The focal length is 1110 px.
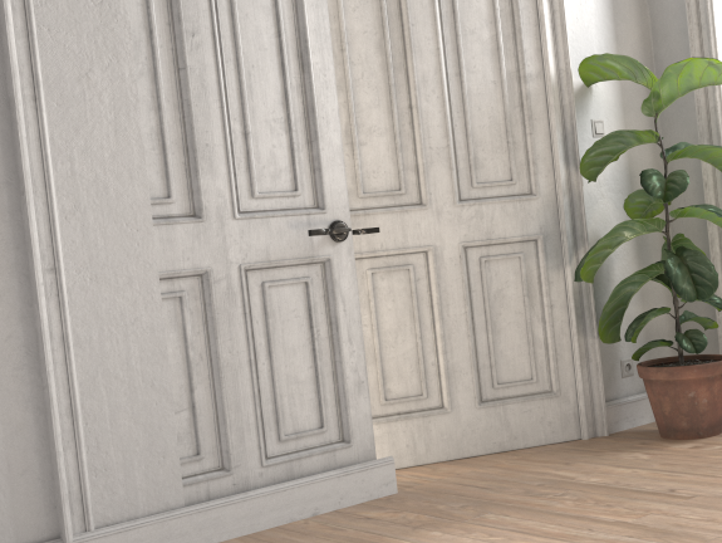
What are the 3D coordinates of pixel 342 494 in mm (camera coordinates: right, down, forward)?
(-66, 796, 3987)

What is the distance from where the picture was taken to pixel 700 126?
4908 mm

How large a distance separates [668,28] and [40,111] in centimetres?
293

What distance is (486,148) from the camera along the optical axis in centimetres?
470

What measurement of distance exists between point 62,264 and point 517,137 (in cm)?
209

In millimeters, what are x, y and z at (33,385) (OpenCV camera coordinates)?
(-973, 340, 3416)

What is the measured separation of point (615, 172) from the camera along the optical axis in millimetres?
4951

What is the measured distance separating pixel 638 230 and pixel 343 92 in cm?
134

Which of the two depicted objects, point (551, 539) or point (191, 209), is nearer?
point (551, 539)

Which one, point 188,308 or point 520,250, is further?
point 520,250

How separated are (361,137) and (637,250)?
1.40 meters

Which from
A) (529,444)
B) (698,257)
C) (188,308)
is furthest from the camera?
(529,444)

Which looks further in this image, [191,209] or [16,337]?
[191,209]

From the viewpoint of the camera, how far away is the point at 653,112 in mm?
4564

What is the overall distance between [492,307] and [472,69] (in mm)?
1007

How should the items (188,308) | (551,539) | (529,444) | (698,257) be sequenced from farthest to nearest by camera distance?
1. (529,444)
2. (698,257)
3. (188,308)
4. (551,539)

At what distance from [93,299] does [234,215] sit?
1.90ft

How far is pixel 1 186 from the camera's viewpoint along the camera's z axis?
3397 mm

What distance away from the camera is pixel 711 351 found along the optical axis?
501 centimetres

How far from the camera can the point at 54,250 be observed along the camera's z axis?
346 cm

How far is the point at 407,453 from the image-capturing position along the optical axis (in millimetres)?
4591

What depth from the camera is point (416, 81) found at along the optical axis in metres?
4.61

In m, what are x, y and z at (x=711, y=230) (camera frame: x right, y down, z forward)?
(1.58, -0.18, 4.91)
